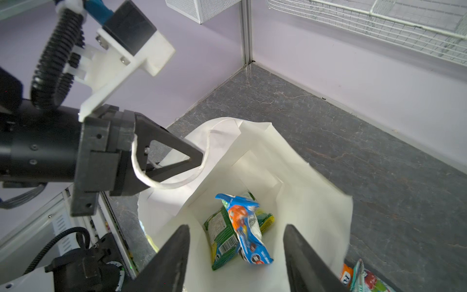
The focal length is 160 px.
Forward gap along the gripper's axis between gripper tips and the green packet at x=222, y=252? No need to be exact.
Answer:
113mm.
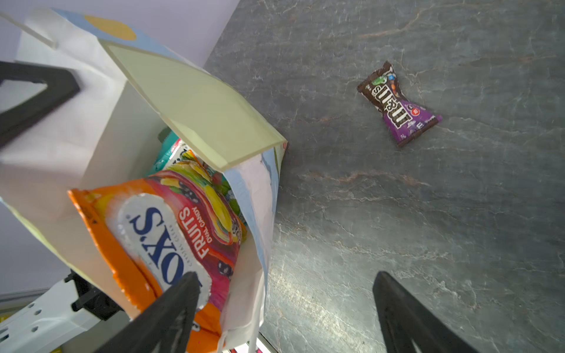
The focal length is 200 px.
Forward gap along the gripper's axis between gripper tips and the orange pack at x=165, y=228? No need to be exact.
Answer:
50mm.
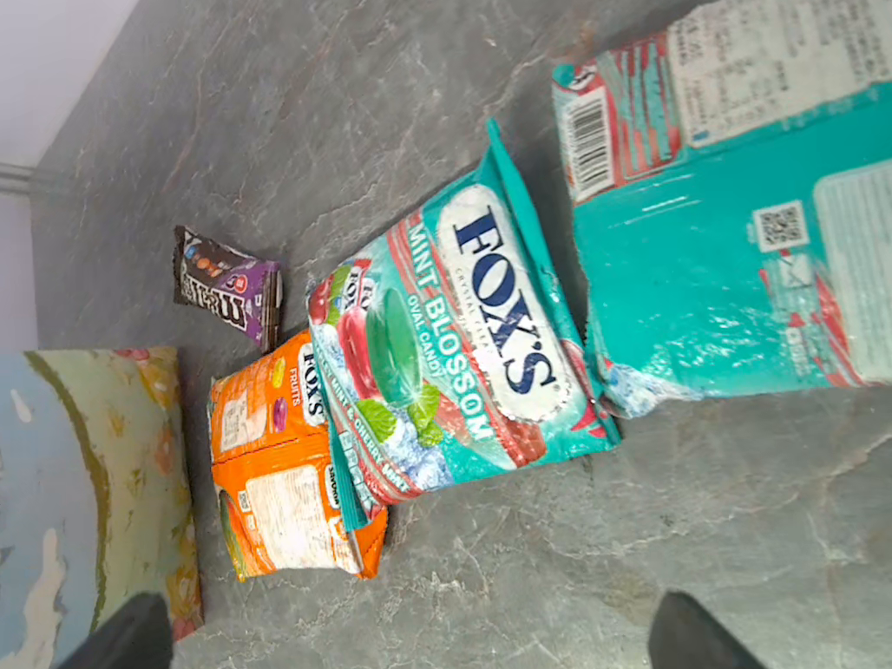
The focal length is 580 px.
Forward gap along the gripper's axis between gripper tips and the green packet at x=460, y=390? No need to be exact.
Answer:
148mm.
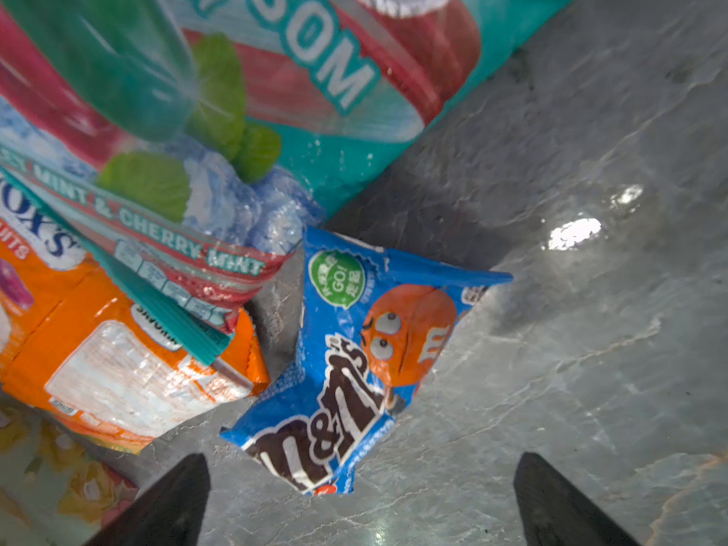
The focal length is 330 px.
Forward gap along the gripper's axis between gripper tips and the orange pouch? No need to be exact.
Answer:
41mm.
